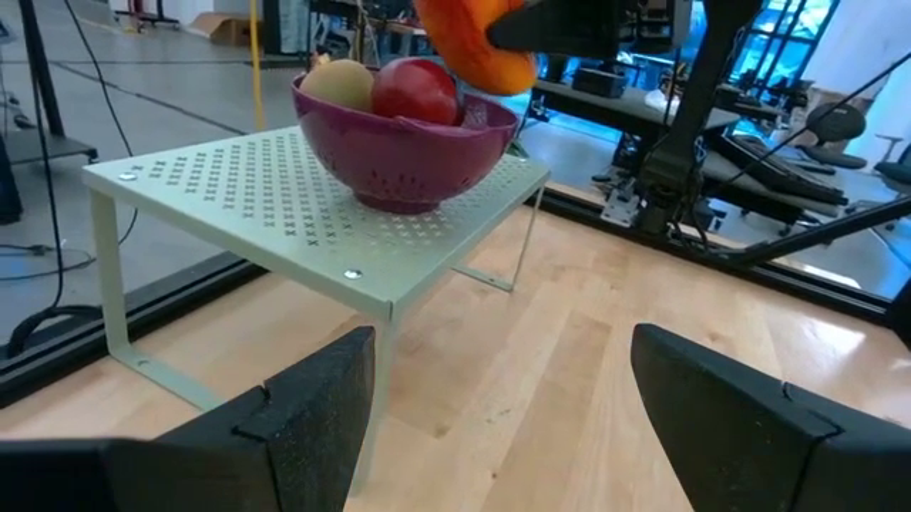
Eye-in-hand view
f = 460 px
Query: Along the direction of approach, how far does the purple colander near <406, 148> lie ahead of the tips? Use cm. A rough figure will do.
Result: 16
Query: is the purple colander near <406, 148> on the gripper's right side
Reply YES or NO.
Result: NO
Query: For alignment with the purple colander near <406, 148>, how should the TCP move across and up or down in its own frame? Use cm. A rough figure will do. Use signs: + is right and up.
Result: [-4, 3]
